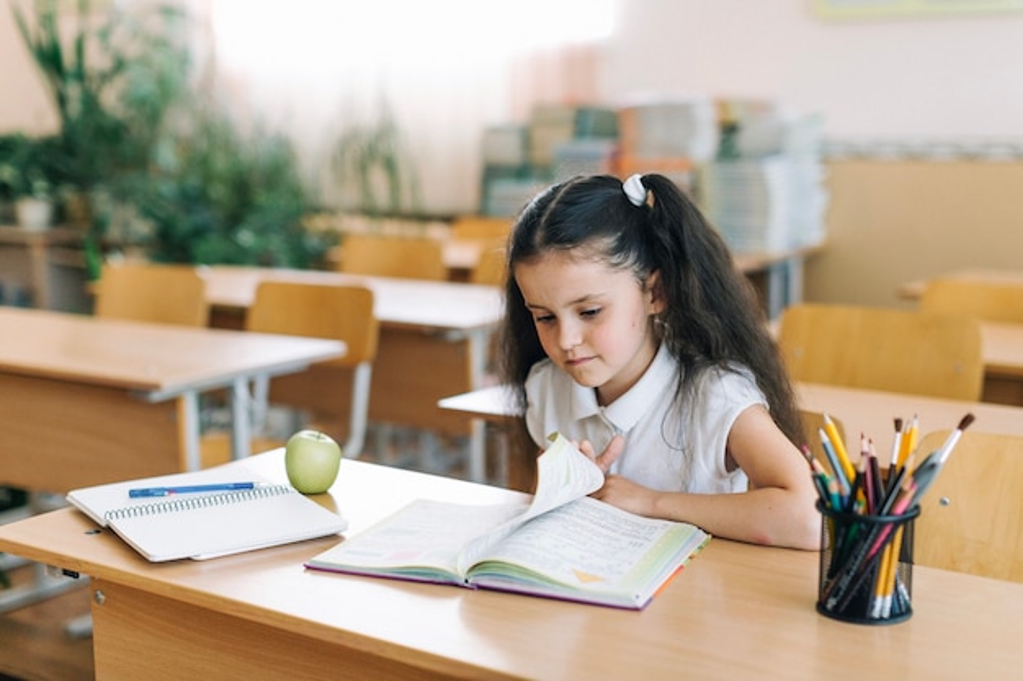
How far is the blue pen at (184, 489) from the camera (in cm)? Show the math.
Edges: (128, 494), (255, 486)
Actual size across the line of sight ≈ 15.7 cm
Apparent size = √((255 − 128)² + (494 − 486)²) = 127 px
Focal length ≈ 1280 px
Depth = focal length × actual size / apparent size = 1280 × 15.7 / 127 = 158.2 cm
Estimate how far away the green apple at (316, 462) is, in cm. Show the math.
Edges: (312, 429), (312, 495)
Actual size across the line of sight ≈ 8.4 cm
Apparent size = 495 − 429 = 66 px
Depth = focal length × actual size / apparent size = 1280 × 8.4 / 66 = 162.9 cm
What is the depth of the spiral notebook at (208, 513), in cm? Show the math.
Edges: (67, 495), (346, 527)
Actual size across the line of sight ≈ 32.3 cm
Apparent size = √((346 − 67)² + (527 − 495)²) = 281 px
Depth = focal length × actual size / apparent size = 1280 × 32.3 / 281 = 147.1 cm
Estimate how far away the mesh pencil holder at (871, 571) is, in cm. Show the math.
Edges: (869, 514), (869, 625)
Actual size across the line of sight ≈ 10.2 cm
Apparent size = 625 − 514 = 111 px
Depth = focal length × actual size / apparent size = 1280 × 10.2 / 111 = 117.6 cm
